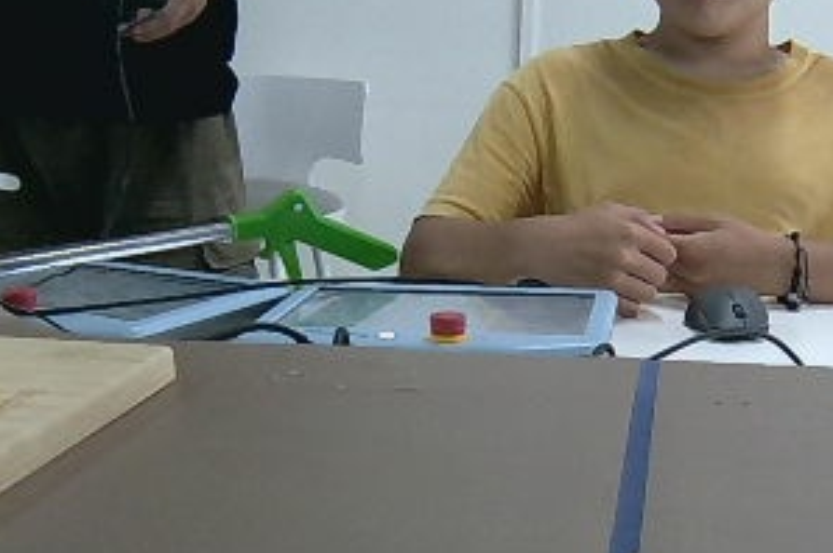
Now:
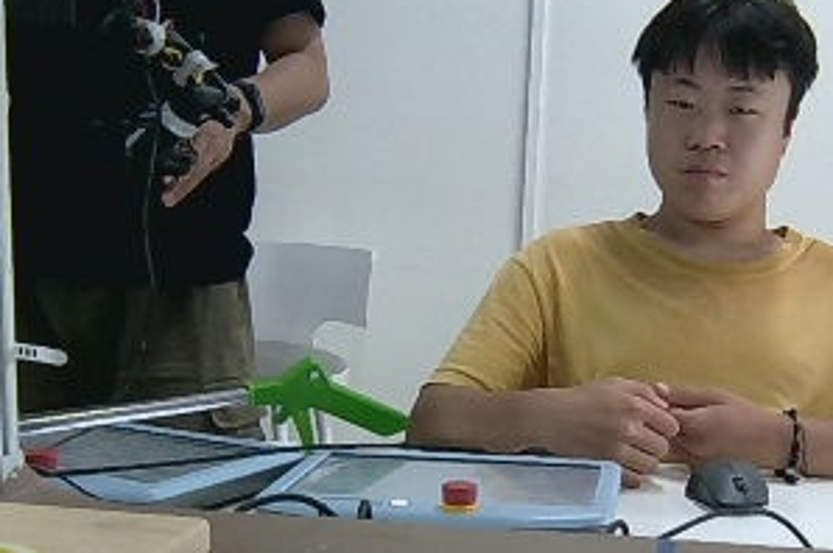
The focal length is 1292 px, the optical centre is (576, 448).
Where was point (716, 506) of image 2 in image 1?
[713, 333]
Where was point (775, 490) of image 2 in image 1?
[776, 316]
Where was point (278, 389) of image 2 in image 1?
[261, 222]
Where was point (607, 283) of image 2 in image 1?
[603, 105]
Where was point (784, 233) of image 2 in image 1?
[788, 48]
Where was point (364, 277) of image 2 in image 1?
[358, 111]
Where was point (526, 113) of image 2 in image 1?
out of view
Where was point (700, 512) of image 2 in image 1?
[692, 336]
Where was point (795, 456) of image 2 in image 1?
[797, 281]
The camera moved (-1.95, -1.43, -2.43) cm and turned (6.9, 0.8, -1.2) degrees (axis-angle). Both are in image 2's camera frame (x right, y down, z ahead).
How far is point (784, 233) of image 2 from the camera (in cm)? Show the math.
In image 1: (788, 48)
Lens distortion: small
Corrected for the turn = (788, 48) rotated by (-6.9, -0.8, 1.2) degrees = (770, 218)
Shift in y = 218 - 233 = -15 px
Pixels from centre = 218 - 448 = -230 px
Depth = (focal length * move down - pixels from centre * move ahead) / shift = (1292 * (-1.43) - (-230) * (-2.43)) / (-15) = (-1847.56 - 558.9) / (-15) = -2406.46 / (-15) = 160.4 cm
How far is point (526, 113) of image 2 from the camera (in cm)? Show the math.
In image 1: out of view, so can't triangulate
Depth by eye: about 252.3 cm
